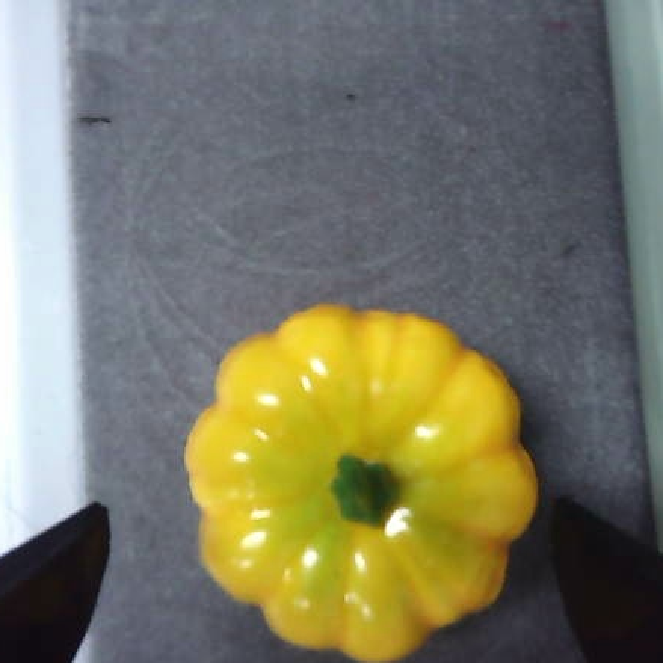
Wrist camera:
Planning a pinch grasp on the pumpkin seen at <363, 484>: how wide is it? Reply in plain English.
Measured across, the pumpkin seen at <363, 484> comes to 72mm.

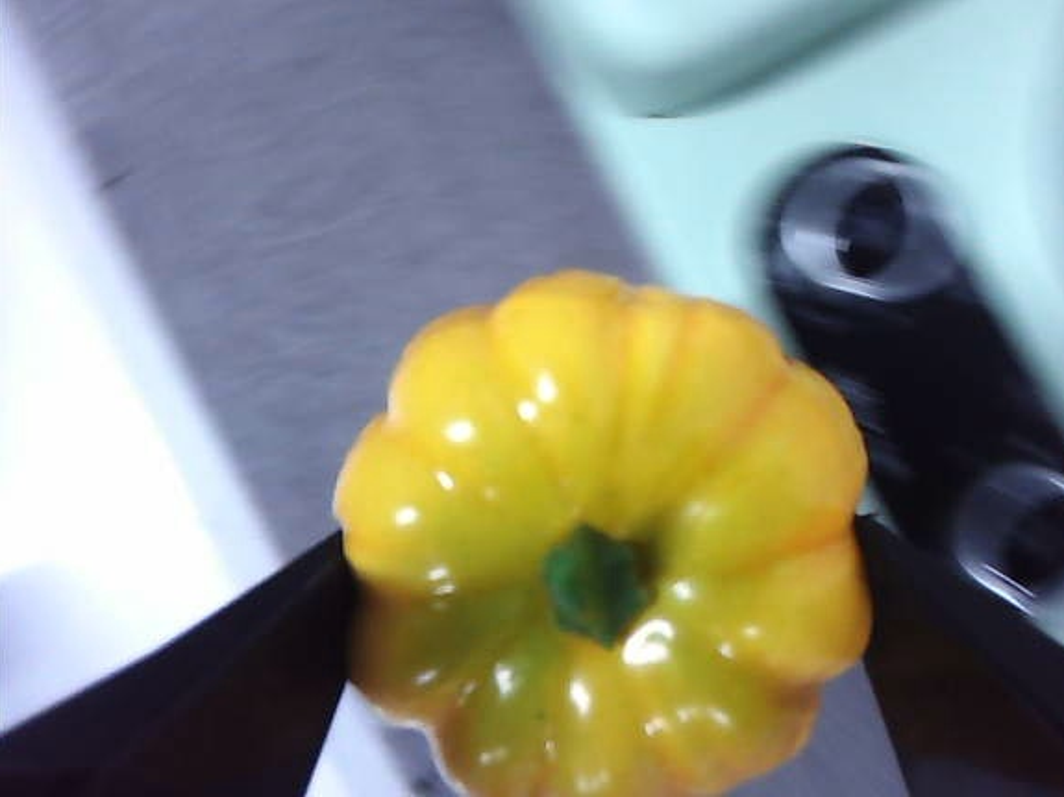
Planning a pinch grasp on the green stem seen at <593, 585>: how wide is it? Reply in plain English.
Measured across, the green stem seen at <593, 585> comes to 13mm.

